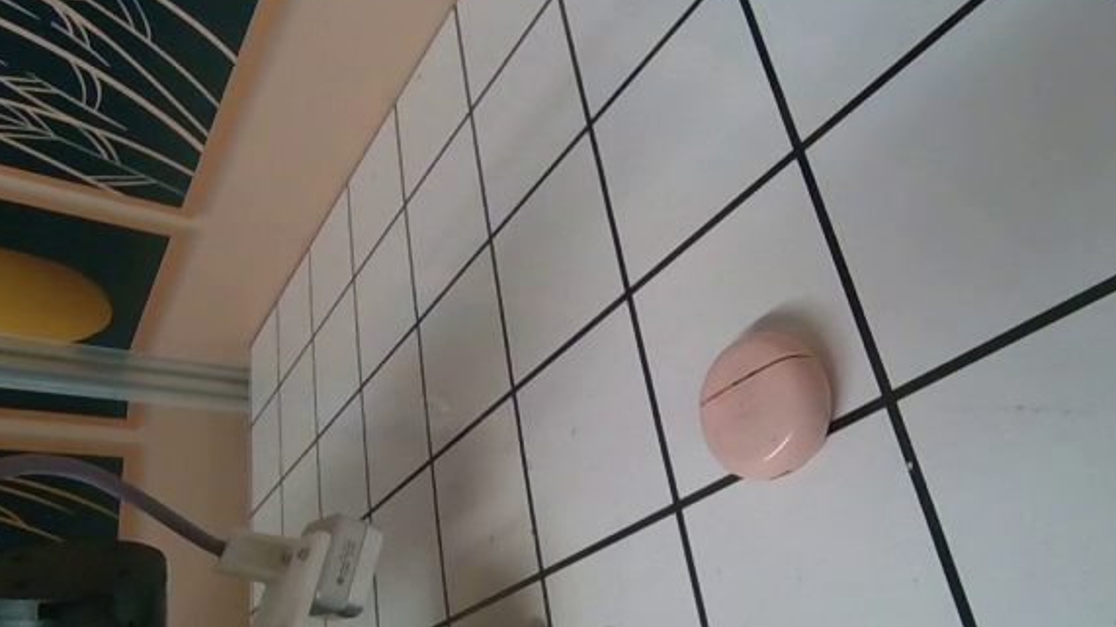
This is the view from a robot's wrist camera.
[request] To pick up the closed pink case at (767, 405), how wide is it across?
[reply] ~4.7 cm
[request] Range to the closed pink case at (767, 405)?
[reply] ~25.1 cm
